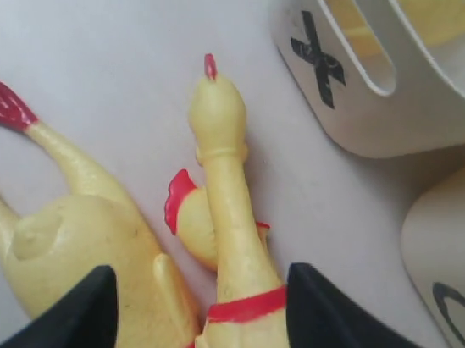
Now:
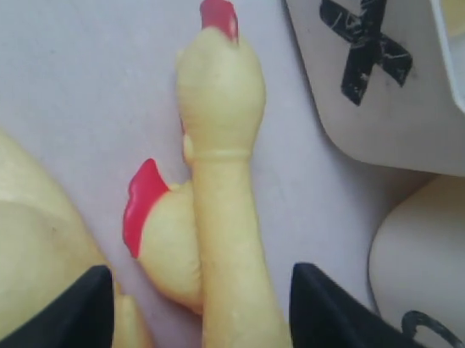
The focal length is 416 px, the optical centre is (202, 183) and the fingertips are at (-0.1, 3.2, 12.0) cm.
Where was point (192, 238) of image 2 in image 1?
[209, 217]
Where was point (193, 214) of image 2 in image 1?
[207, 200]
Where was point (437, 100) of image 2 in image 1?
[363, 89]
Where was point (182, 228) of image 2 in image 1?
[203, 210]
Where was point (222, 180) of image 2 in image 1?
[217, 170]
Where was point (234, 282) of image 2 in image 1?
[230, 238]
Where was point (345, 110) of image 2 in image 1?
[330, 116]
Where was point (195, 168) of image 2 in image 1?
[204, 166]
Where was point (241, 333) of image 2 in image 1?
[234, 271]
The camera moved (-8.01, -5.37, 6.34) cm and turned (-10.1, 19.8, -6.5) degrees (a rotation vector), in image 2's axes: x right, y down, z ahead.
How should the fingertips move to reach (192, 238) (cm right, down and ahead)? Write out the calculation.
Same point in image 1: (209, 217)
Lens distortion: small
Without the rotation = (209, 217) rotated by (10.1, -19.8, 6.5) degrees = (60, 135)
Disparity in x = 60 - 192 = -132 px
Pixels from centre = 60 - 202 = -142 px
Depth = (focal length * move right - pixels from centre * move ahead) / disparity = (416 * (-8.01) - (-142) * 6.34) / (-132) = (-3332.16 - (-900.28)) / (-132) = -2431.88 / (-132) = 18.4 cm
Right of the camera = (x - centre x) * depth / focal length = (192 - 202) * 18.4 / 416 = -0.4 cm
Down from the camera = (y - centre y) * depth / focal length = (238 - 183) * 18.4 / 416 = 2.4 cm
From the fingertips = (right, down, depth) - fingertips = (-0.4, 2.4, 18.4) - (-0.1, 3.2, 12.0) = (-0.3, -0.8, 6.4) cm
Between the fingers? no
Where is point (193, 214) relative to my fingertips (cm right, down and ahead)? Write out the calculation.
Same point in image 1: (207, 200)
Lens distortion: small
Without the rotation = (207, 200) rotated by (10.1, -19.8, 6.5) degrees = (59, 116)
Disparity in x = 59 - 193 = -134 px
Pixels from centre = 59 - 202 = -143 px
Depth = (focal length * move right - pixels from centre * move ahead) / disparity = (416 * (-8.01) - (-143) * 6.34) / (-134) = (-3332.16 - (-906.62)) / (-134) = -2425.54 / (-134) = 18.1 cm
Right of the camera = (x - centre x) * depth / focal length = (193 - 202) * 18.1 / 416 = -0.4 cm
Down from the camera = (y - centre y) * depth / focal length = (214 - 183) * 18.1 / 416 = 1.3 cm
From the fingertips = (right, down, depth) - fingertips = (-0.4, 1.3, 18.1) - (-0.1, 3.2, 12.0) = (-0.3, -1.9, 6.1) cm
Between the fingers? no
